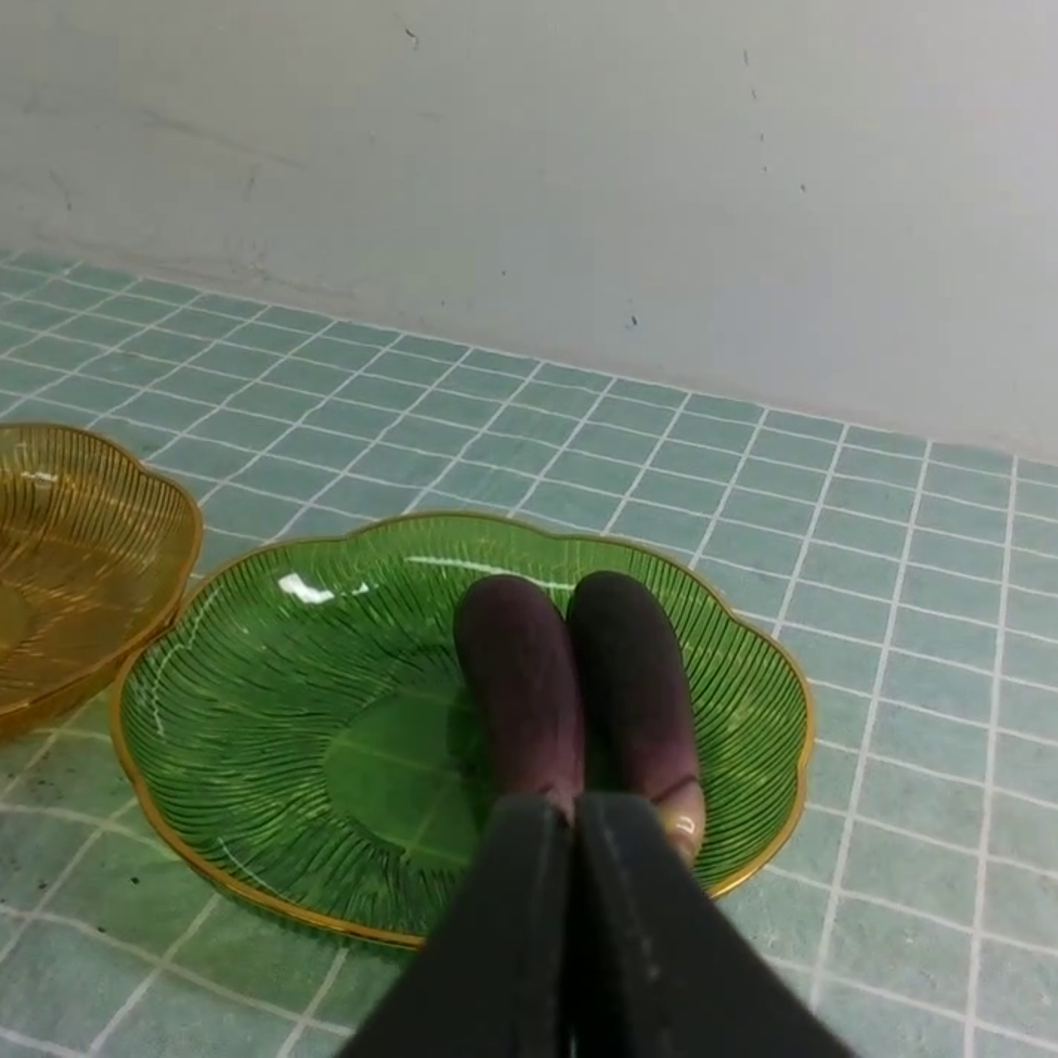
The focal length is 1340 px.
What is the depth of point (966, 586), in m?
0.672
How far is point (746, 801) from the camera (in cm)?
49.0
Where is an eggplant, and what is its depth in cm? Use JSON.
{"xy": [635, 684], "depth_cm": 50.7}
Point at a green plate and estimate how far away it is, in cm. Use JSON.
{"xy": [297, 721], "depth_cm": 53.1}
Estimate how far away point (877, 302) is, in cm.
79.6
